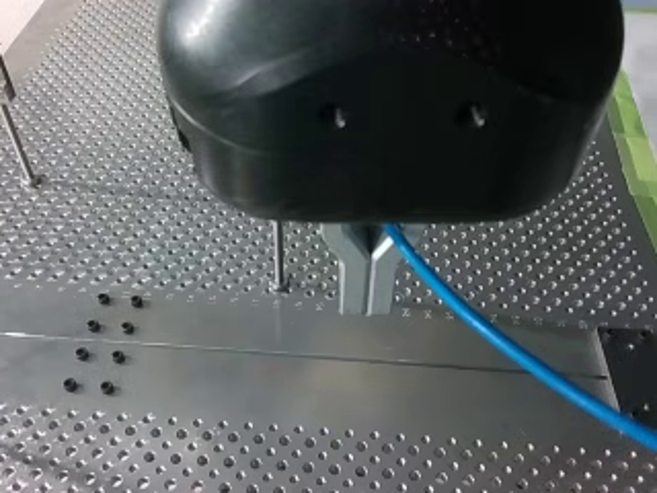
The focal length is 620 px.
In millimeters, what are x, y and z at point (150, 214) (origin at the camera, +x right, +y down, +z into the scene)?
(-185, -33, 649)

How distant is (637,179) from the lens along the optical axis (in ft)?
2.357

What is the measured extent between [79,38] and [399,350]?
0.654 metres

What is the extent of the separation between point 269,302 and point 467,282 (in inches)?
7.50

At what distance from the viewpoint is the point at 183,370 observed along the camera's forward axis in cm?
52.2

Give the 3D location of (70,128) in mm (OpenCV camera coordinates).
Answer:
(-305, -140, 741)

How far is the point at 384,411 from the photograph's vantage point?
50.4 centimetres

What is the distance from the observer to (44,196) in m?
0.662

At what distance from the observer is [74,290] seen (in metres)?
0.576

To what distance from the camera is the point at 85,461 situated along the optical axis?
0.464 meters

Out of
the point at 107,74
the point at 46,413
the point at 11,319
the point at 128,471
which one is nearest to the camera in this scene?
the point at 128,471

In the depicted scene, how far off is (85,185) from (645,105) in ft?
2.297

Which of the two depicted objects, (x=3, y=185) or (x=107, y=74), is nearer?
(x=3, y=185)

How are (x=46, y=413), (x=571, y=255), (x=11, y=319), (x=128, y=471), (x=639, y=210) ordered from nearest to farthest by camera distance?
(x=128, y=471) → (x=46, y=413) → (x=11, y=319) → (x=571, y=255) → (x=639, y=210)

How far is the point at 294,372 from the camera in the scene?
0.525 metres

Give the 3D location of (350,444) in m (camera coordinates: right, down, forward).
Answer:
(0.017, 0.155, 0.483)

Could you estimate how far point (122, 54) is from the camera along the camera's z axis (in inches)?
33.65

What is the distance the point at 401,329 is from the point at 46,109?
517 mm

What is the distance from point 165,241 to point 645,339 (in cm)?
45.9

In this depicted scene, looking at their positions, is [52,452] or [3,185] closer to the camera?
[52,452]

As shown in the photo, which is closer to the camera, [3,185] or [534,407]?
[534,407]

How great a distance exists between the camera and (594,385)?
1.742 ft

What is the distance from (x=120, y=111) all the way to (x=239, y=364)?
399mm
